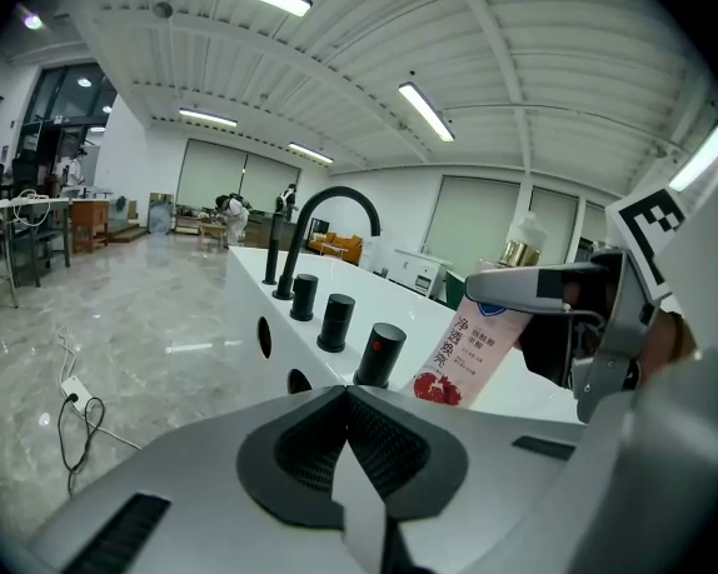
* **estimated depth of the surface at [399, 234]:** 14ft
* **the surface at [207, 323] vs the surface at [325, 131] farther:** the surface at [325, 131]
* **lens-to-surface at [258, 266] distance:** 2ft
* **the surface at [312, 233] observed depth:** 18ft
